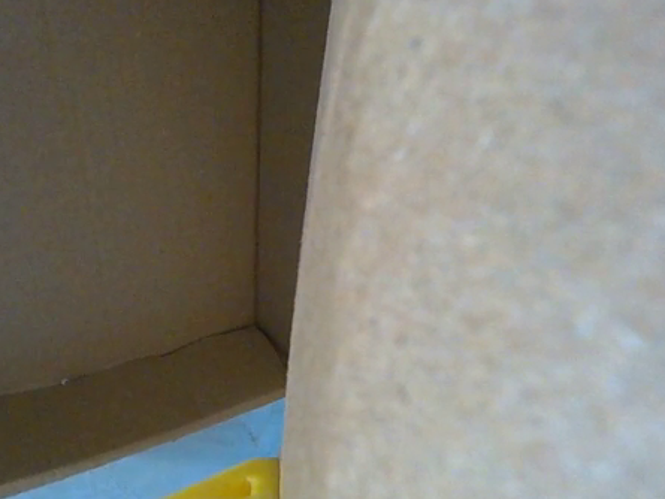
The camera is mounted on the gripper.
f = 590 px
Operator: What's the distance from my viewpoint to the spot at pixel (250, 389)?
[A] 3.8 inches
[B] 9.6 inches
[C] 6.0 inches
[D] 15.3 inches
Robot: B
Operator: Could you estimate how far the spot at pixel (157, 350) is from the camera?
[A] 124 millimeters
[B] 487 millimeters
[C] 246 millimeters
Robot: C
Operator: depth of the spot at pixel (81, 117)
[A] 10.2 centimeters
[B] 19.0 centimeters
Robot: B
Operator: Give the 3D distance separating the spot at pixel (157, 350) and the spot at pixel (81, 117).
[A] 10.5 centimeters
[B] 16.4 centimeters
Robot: A
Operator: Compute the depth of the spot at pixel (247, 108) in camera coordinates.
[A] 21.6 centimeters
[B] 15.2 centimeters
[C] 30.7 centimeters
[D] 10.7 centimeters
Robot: A
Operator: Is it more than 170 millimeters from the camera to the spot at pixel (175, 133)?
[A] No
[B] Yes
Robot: B
